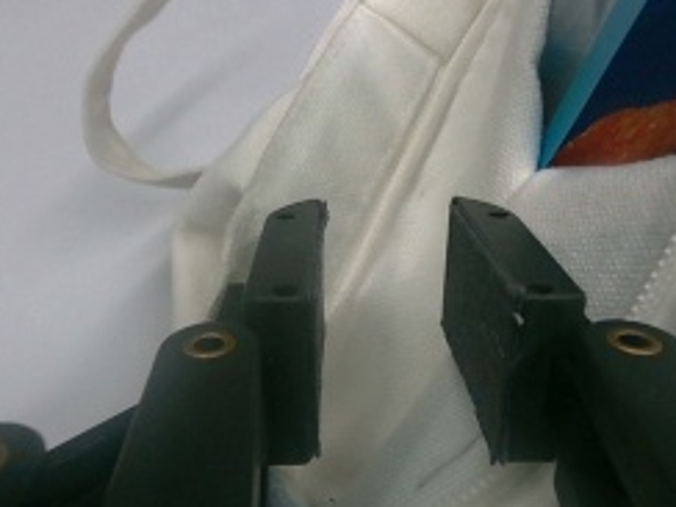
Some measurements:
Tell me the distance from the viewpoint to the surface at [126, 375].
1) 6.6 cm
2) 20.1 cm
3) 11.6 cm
2
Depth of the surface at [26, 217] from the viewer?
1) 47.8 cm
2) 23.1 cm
2
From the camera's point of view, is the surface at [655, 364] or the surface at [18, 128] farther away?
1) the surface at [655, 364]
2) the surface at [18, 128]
2
